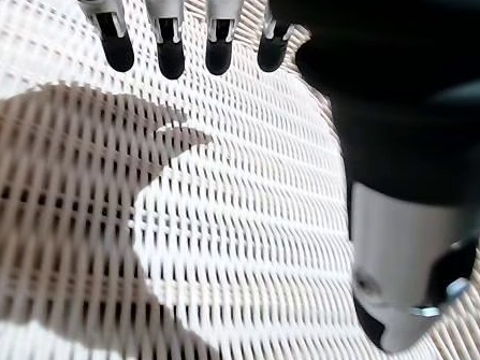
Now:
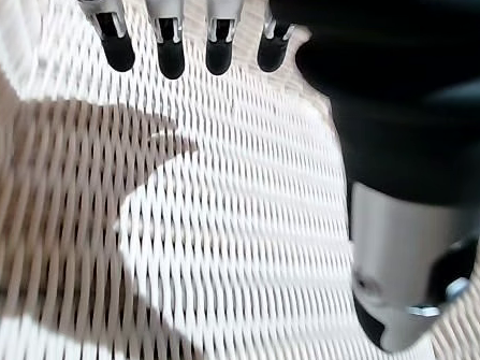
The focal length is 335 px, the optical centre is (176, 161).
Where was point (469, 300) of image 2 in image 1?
hidden
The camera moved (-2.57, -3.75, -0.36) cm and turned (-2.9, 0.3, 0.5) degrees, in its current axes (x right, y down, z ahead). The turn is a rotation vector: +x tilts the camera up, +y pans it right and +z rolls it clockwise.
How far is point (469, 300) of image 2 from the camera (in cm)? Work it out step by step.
In image 1: hidden, so can't triangulate
Estimated depth ≈ 22.8 cm
